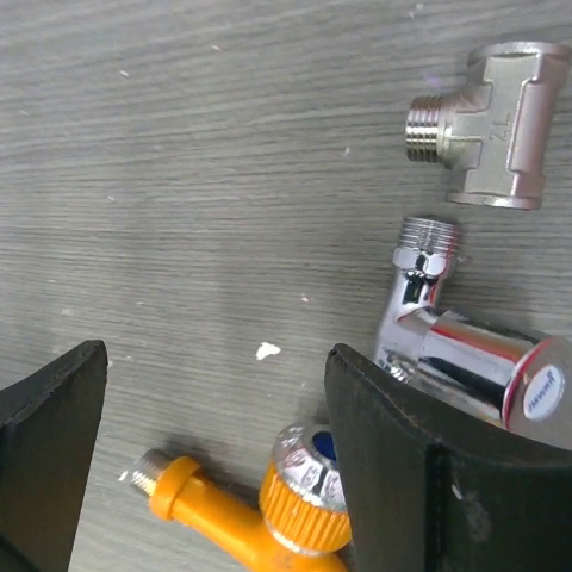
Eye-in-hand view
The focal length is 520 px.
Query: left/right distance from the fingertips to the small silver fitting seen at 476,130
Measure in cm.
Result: right by 7.4 cm
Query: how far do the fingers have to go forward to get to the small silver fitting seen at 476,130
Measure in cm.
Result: 4.4 cm
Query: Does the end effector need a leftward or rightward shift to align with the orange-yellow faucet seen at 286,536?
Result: right
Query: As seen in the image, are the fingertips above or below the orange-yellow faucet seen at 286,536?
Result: above
